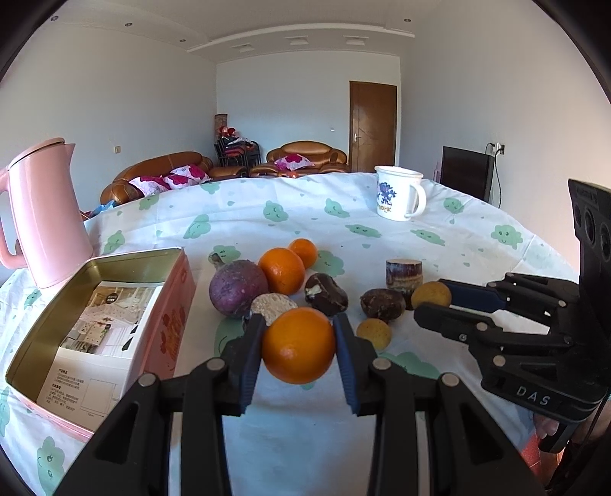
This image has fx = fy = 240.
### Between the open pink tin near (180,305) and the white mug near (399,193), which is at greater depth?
the white mug

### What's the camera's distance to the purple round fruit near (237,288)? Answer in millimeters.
175 mm

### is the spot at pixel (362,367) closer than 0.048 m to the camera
nope

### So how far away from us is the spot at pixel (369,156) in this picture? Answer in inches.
152.4 in

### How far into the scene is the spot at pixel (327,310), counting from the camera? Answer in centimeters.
18.4 cm

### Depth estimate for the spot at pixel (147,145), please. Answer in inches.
93.7 in

